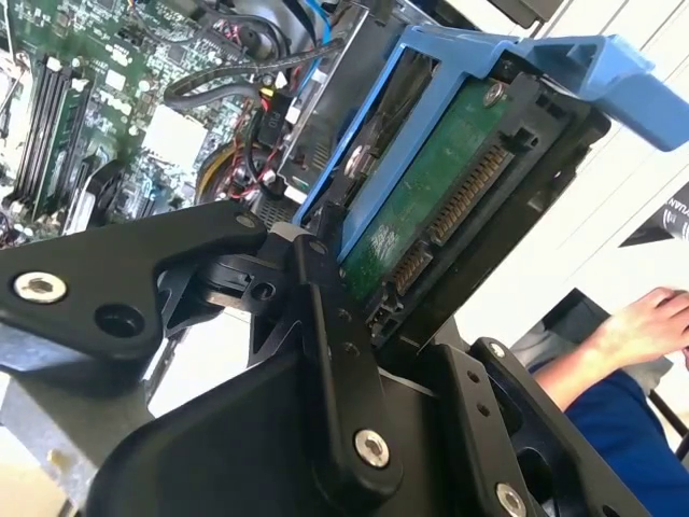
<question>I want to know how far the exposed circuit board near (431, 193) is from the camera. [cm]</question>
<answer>10.4</answer>
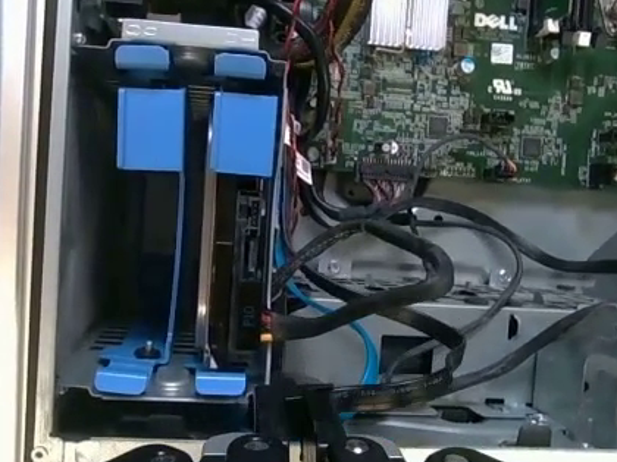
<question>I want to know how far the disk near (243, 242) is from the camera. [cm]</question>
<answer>19.5</answer>
